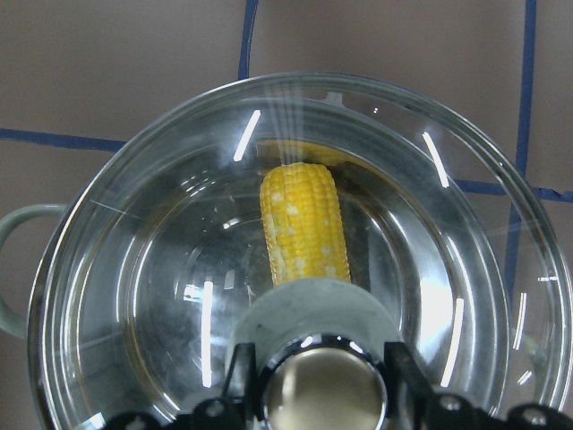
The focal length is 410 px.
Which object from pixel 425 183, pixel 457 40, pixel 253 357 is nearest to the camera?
pixel 253 357

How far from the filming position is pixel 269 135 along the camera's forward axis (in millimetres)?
223

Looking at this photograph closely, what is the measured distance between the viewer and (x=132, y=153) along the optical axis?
19.7cm

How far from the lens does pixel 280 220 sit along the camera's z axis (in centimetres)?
24.6

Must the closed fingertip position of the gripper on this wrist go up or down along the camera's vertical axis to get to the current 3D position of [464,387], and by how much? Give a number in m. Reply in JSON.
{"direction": "down", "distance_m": 0.036}

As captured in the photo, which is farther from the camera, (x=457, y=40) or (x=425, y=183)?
(x=457, y=40)

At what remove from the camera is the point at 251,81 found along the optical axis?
19.4 centimetres

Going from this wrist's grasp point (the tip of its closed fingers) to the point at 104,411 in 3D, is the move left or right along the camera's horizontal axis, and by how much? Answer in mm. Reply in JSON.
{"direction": "left", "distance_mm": 105}

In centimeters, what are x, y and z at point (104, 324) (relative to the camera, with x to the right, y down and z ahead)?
(-9.8, 5.9, 21.6)

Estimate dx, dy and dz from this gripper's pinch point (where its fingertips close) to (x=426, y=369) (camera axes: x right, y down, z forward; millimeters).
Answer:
(72, 37, 96)

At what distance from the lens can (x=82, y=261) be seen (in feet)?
0.654

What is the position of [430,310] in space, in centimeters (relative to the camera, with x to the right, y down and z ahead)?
(8.6, 6.1, 25.6)

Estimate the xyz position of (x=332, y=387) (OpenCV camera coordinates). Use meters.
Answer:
(0.013, 0.054, 0.128)

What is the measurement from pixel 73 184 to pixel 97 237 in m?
0.155

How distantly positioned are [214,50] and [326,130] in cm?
17.3

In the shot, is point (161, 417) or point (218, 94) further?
point (161, 417)

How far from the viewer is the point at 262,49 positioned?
0.343m

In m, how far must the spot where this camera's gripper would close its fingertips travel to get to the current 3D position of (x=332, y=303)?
0.029

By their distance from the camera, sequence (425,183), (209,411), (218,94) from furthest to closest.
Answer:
(425,183)
(218,94)
(209,411)

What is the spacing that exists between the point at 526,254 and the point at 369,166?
8.19 inches

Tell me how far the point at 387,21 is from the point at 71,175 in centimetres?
29.0

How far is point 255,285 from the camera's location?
29.3cm

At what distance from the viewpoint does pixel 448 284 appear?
0.776 ft

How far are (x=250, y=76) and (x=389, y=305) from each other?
0.695ft

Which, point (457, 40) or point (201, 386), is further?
point (457, 40)

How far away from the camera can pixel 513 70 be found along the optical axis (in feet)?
1.161

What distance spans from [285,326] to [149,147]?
11.2 cm
